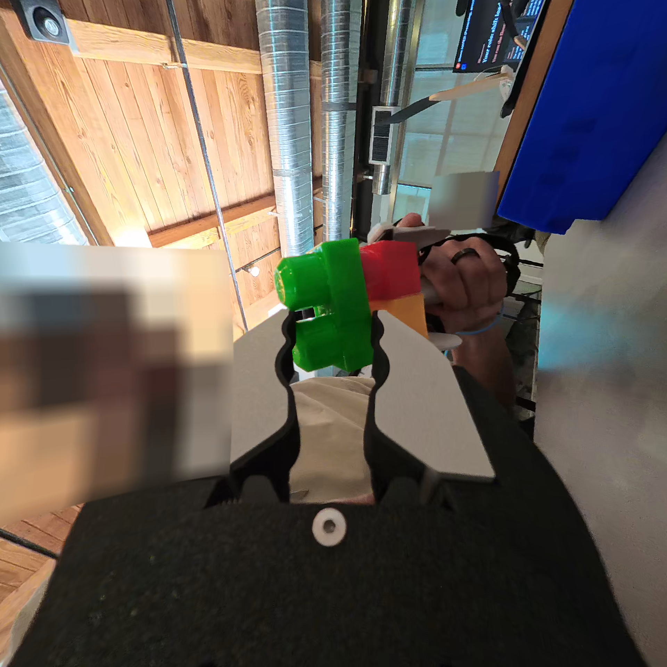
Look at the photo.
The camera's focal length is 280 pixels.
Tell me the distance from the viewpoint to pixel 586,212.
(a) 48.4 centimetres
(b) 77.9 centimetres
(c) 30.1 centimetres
(c)
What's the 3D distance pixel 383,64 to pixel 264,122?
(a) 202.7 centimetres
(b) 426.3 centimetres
(a)
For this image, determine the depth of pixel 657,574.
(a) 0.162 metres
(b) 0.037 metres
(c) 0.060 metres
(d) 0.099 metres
(d)
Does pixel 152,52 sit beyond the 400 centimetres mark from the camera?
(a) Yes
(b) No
(b)
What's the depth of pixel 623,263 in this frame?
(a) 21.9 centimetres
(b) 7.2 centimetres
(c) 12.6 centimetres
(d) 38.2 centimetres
(a)
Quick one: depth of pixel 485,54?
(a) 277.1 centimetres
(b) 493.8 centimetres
(a)
